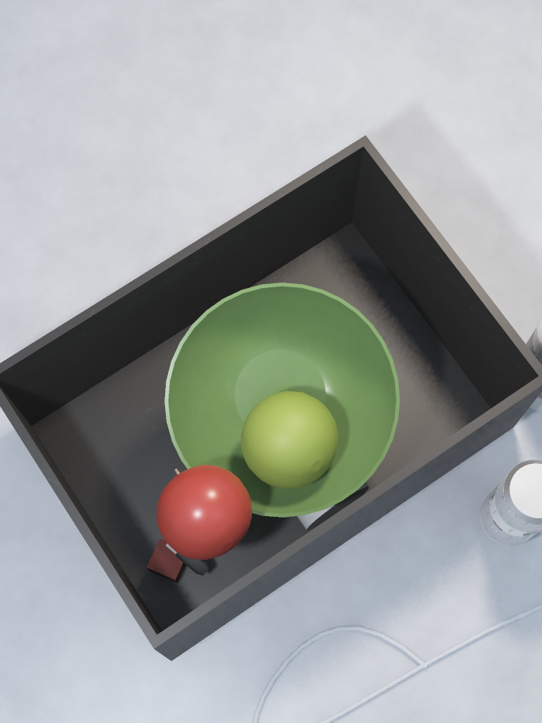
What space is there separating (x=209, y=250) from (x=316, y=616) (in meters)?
0.341

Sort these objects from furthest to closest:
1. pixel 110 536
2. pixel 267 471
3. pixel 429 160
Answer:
pixel 429 160 > pixel 110 536 > pixel 267 471

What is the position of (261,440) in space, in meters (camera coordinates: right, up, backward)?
(-0.008, -0.064, -1.026)

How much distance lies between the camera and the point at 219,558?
1.143m

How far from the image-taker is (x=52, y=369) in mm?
1084

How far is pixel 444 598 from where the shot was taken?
113.5 centimetres

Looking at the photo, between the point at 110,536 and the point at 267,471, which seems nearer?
the point at 267,471

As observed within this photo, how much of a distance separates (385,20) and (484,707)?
0.686 meters

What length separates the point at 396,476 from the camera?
994 mm

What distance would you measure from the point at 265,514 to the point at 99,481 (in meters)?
0.194

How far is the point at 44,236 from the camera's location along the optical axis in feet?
4.052

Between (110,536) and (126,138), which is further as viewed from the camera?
(126,138)

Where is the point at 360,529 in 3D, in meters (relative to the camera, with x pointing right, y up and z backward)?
(0.081, -0.150, -1.132)

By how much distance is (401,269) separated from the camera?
1.179 meters

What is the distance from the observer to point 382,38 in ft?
4.250

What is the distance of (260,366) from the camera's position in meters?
1.096

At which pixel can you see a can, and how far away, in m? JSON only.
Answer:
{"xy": [514, 505], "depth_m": 1.024}

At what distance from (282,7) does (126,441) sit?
18.99 inches
